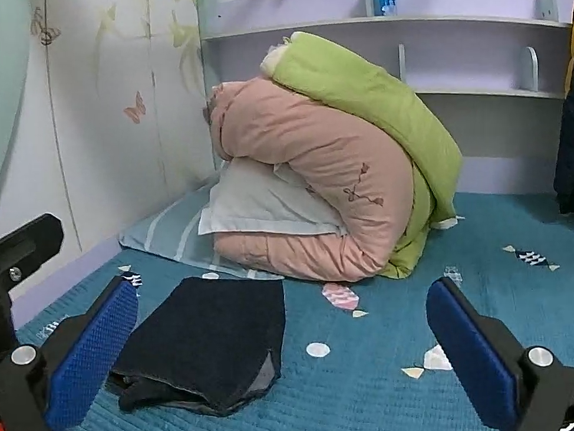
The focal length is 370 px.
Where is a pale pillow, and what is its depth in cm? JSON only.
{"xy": [251, 197], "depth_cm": 87.4}
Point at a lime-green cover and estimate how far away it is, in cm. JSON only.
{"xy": [310, 65], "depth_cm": 88.1}
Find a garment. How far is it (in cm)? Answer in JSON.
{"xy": [206, 352], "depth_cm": 56.7}
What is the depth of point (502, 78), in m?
1.045
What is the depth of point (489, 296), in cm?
67.0
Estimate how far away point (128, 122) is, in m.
1.026
